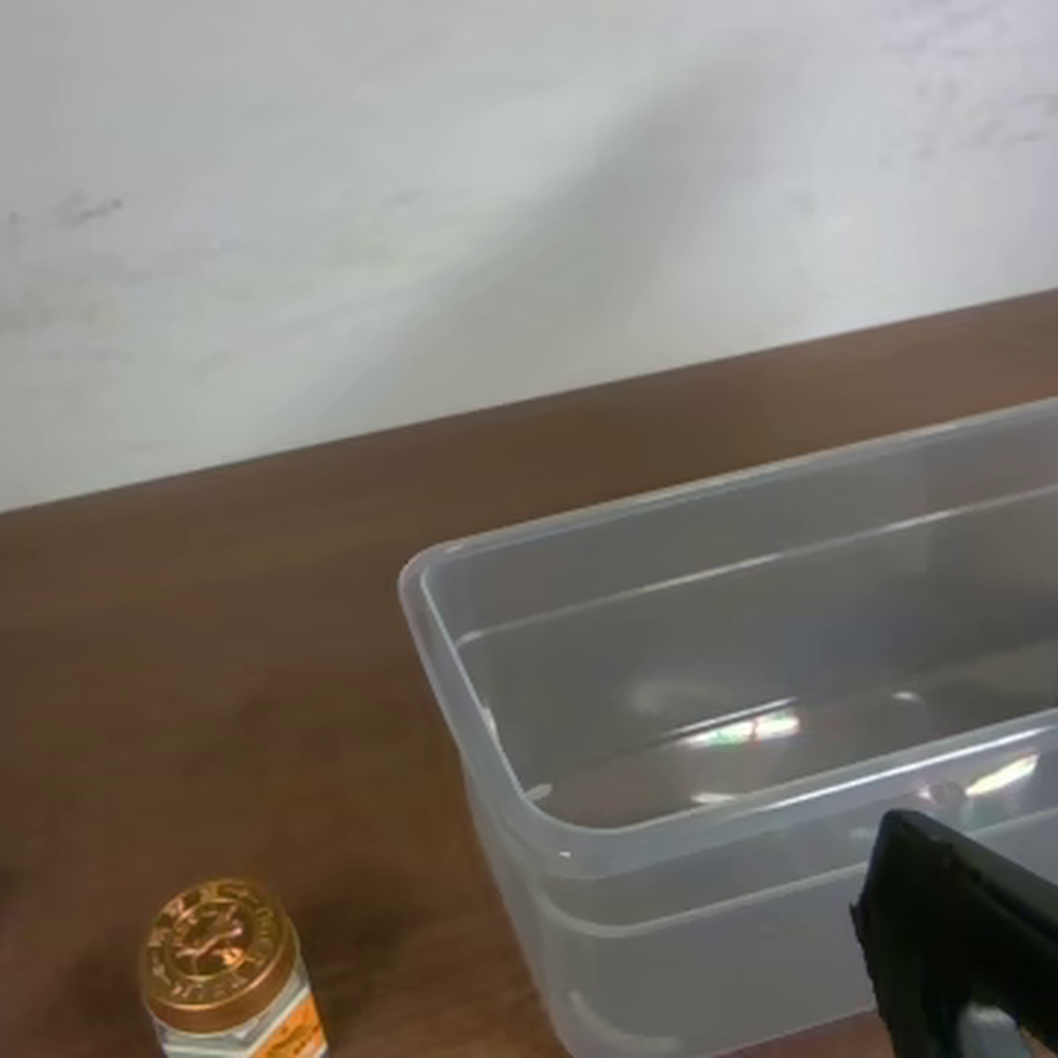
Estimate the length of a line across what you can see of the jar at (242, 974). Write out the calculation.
Actual span ~ 3.9 cm
Edges: (145, 1001), (301, 958)
Span in the image = sqrt((301 - 145)**2 + (1001 - 958)**2) = 162 px
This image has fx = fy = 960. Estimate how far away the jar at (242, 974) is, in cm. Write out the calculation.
Distance = focal length * actual span / span in the image = 960 * 3.9 / 162 = 23.1 cm
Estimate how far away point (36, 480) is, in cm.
60.7
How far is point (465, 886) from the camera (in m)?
0.307
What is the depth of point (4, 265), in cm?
54.8
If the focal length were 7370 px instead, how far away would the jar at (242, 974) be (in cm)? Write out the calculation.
Distance = focal length * actual span / span in the image = 7370 * 3.9 / 162 = 177.4 cm
